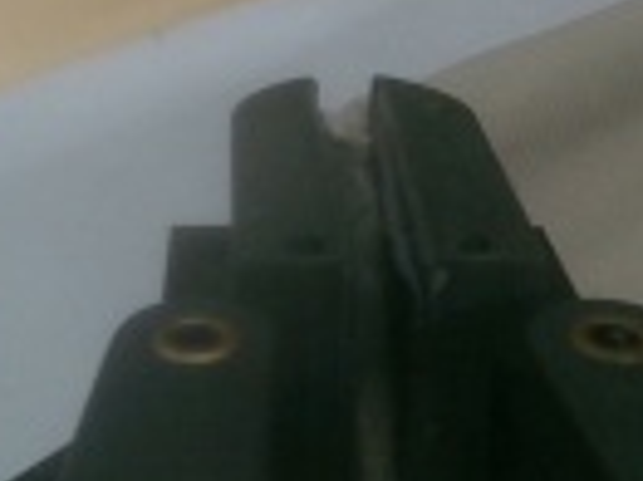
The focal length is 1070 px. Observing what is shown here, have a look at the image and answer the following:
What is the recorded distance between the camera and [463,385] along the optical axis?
82mm

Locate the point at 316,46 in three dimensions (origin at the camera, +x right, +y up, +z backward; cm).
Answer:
(-0.1, 4.5, -24.5)

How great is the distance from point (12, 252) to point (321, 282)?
0.125 metres

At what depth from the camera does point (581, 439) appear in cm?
6.6

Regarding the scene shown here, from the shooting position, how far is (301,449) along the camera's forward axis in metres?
0.081

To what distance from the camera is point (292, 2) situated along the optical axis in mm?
251

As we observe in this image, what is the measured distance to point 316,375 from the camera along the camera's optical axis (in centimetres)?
8.1

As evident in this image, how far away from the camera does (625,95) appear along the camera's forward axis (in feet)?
0.534

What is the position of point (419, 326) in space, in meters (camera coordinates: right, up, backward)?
(0.007, -0.006, -0.081)

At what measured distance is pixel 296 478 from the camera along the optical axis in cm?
8.2

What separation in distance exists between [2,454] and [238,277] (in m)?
0.106

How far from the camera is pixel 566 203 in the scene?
6.21 inches

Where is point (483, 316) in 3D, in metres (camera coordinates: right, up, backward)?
(0.012, -0.005, -0.080)

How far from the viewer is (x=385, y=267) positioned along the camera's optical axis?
3.52 inches

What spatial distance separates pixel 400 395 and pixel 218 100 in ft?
0.491

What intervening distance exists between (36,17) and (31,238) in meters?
0.085

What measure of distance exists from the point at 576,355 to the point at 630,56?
0.100 m
